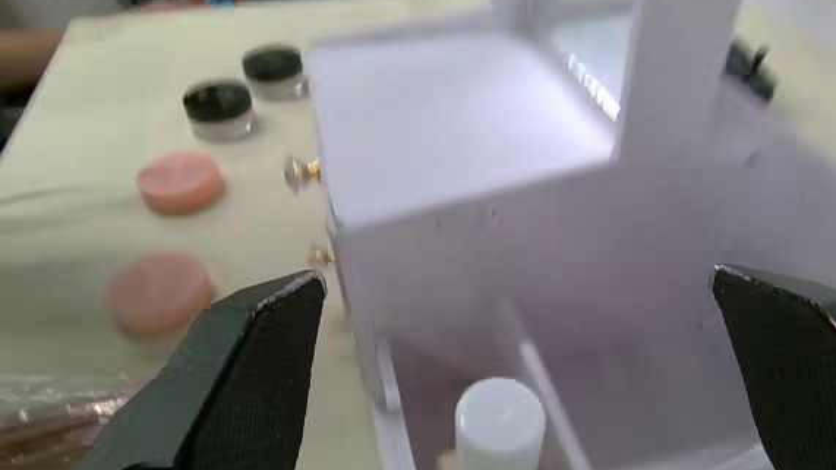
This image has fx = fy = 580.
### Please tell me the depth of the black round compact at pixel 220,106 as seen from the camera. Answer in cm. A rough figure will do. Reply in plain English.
The black round compact at pixel 220,106 appears at a camera distance of 46 cm.

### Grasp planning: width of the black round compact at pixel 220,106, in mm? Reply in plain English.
A gripper closing on the black round compact at pixel 220,106 needs an opening of about 49 mm.

